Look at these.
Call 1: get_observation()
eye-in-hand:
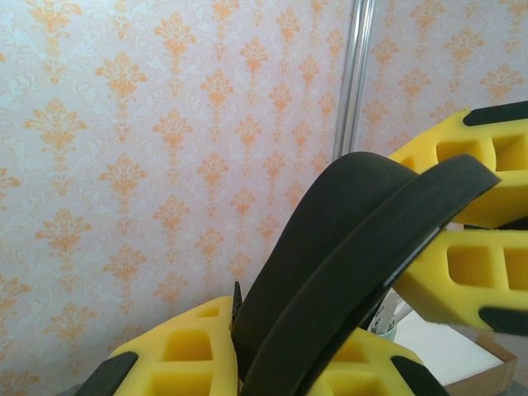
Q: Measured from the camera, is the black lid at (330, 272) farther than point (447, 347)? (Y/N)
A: N
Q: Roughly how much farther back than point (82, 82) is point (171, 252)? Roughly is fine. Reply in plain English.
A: Around 5 in, I think.
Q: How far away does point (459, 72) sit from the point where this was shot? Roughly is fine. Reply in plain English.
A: Around 23 in.
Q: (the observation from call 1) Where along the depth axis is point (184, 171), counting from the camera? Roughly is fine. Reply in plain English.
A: I'd estimate 19 in.
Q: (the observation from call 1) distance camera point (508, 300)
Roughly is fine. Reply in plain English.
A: Somewhere near 3 in.
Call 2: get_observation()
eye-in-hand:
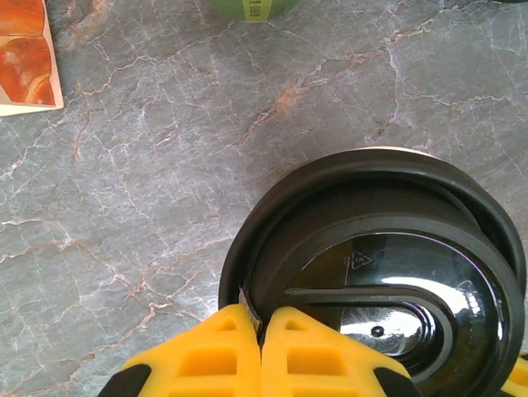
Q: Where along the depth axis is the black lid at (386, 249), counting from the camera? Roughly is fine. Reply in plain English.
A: Around 3 in.
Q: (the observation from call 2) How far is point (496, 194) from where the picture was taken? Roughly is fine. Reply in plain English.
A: Estimated at 8 in.
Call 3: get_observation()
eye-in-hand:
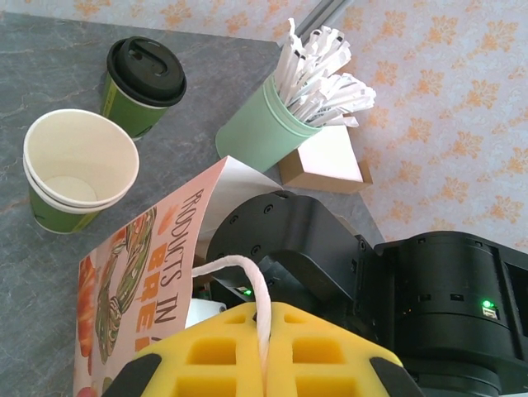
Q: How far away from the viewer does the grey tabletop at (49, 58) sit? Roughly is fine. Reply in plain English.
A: Somewhere near 17 in.
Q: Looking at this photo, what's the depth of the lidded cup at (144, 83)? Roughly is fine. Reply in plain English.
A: I'd say 14 in.
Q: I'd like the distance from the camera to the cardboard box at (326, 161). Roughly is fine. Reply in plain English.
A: Around 25 in.
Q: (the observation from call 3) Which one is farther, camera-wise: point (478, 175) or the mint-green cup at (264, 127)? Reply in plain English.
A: My answer is point (478, 175).
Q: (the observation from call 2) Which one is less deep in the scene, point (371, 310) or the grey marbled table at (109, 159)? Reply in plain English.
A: Pretty sure it's point (371, 310).
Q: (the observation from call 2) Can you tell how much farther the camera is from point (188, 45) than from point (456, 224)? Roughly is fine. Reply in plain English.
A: Around 4 in deeper.
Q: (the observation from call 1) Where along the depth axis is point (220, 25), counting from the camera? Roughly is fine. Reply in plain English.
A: About 18 in.
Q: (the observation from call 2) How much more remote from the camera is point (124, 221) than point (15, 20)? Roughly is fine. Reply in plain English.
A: 2 in behind.
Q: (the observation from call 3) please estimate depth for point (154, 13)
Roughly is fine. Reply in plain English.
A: Roughly 21 in.
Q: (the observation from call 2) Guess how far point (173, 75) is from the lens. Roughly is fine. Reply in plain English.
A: Point (173, 75) sits about 8 in away.
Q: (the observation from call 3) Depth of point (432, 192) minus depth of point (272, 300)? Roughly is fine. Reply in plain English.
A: Point (432, 192) is 21 in farther back.
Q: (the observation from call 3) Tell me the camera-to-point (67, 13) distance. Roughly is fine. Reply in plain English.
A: 18 in or so.
